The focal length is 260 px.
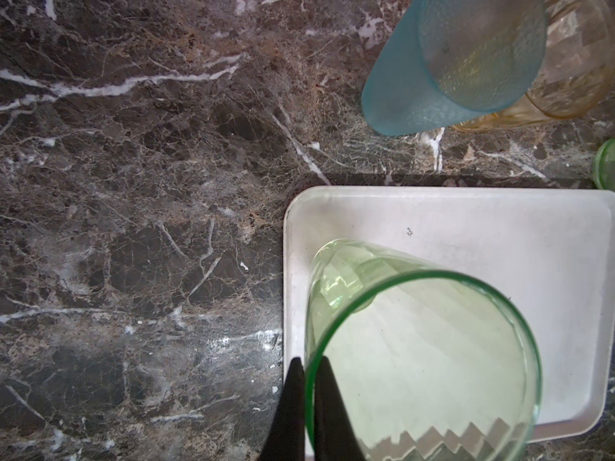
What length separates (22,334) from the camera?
228 millimetres

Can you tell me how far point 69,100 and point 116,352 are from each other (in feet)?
0.681

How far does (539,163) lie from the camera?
279mm

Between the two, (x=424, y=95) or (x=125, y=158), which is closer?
(x=424, y=95)

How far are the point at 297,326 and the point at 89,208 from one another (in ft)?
0.687

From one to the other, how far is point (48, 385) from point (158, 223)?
0.167 metres

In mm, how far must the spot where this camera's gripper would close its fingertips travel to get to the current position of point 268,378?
195

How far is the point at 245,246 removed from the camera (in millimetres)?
246

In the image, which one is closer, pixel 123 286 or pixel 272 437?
pixel 272 437

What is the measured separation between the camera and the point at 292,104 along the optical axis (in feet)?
0.776

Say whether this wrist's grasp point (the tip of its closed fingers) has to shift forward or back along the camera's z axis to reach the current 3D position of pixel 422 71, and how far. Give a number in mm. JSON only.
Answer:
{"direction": "forward", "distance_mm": 39}

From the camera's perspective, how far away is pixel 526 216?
0.280 m

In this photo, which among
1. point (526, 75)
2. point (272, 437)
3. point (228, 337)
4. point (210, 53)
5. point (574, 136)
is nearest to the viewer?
point (272, 437)

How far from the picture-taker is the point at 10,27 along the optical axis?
0.658ft

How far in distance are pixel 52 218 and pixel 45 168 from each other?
3.9cm

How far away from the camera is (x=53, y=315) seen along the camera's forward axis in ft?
0.755

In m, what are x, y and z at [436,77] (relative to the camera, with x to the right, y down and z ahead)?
(0.068, -0.076, 0.134)

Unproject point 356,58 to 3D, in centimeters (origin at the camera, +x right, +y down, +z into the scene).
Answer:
(4.6, -15.2, 23.9)

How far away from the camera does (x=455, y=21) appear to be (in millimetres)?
133

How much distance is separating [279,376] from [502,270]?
261mm

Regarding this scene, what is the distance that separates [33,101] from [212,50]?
0.488 ft

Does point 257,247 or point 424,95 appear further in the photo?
point 257,247

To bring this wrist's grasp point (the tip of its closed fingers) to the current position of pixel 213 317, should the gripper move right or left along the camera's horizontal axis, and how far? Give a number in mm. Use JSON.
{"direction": "left", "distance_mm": 89}

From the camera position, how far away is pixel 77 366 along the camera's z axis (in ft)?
0.780

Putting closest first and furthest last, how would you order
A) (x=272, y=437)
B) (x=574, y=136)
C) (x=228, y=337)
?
(x=272, y=437) → (x=228, y=337) → (x=574, y=136)

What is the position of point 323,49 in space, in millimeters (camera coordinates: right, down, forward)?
(14, -156, 234)

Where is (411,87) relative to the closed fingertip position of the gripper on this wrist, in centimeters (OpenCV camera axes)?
(6.1, -12.7, 5.4)
